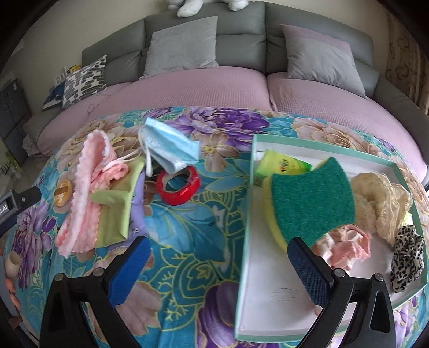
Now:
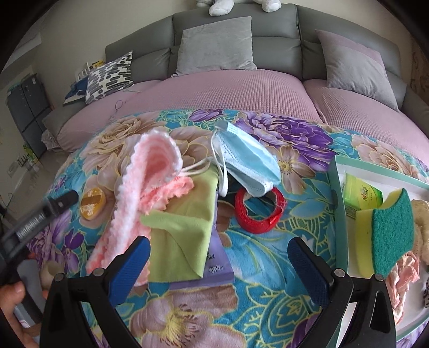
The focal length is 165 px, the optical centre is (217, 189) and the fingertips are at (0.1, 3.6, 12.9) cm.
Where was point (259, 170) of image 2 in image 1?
[177, 153]
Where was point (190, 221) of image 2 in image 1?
[118, 194]
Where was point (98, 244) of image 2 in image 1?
[64, 222]
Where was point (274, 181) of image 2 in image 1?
[190, 161]
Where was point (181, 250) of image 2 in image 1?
[115, 219]
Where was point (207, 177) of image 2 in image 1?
[136, 162]
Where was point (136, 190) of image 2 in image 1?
[87, 175]
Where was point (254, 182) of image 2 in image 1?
[168, 163]
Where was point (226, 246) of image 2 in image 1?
[148, 215]
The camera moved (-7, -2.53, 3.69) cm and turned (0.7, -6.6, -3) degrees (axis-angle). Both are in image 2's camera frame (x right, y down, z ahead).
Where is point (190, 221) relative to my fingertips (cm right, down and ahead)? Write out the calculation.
Match in image 1: (118, 194)
Lens distortion: too large to triangulate
Depth ≈ 13.8 cm
Right of the camera = (x − centre x) × depth ÷ focal length = (190 − 217) × 13.8 ÷ 165 = -2.3 cm
Down from the camera = (y − centre y) × depth ÷ focal length = (221 − 189) × 13.8 ÷ 165 = 2.7 cm
From the fingertips = (right, down, depth) − fingertips = (-2.3, 2.7, 13.8) − (0.1, 3.6, 12.9) = (-2.4, -0.9, 0.9) cm
Is that point where the fingertips would close? maybe
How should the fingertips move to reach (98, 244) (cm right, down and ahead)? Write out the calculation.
Match in image 1: (64, 222)
Lens distortion: too large to triangulate
Depth ≈ 15.3 cm
Right of the camera ≈ -14.4 cm
Down from the camera ≈ 6.6 cm
From the fingertips = (right, down, depth) − fingertips = (-14.4, 6.6, 15.3) − (0.1, 3.6, 12.9) = (-14.5, 3.0, 2.4) cm
Is that point where the fingertips would close? no
